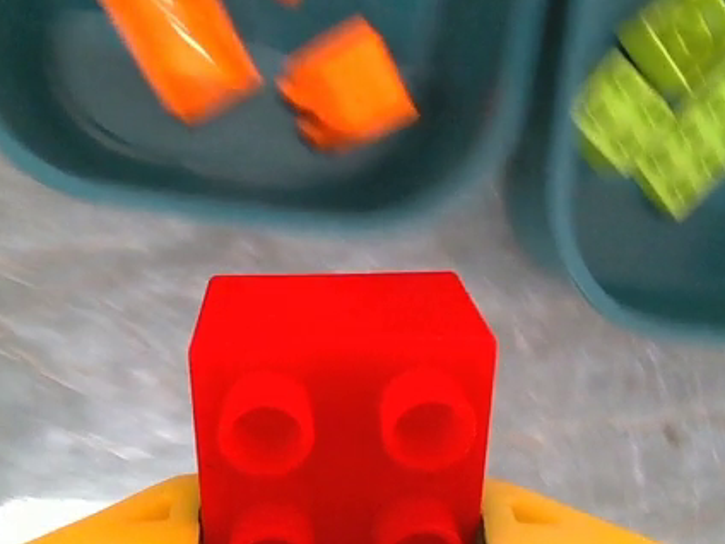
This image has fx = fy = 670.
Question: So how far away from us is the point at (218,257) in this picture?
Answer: approx. 10.1 inches

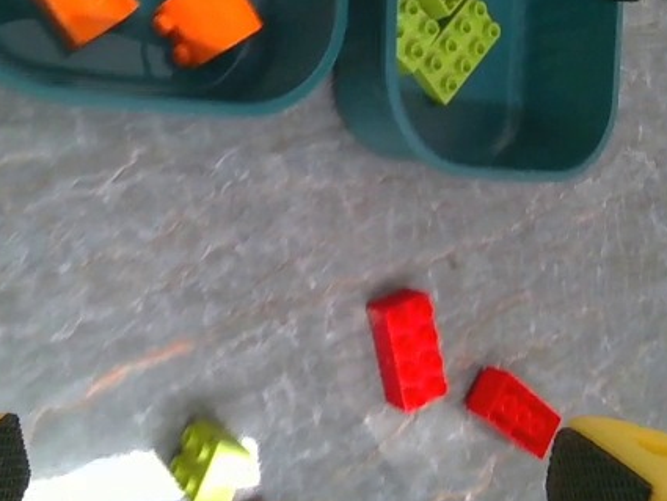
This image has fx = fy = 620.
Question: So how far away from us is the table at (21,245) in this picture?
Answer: approx. 10.2 inches

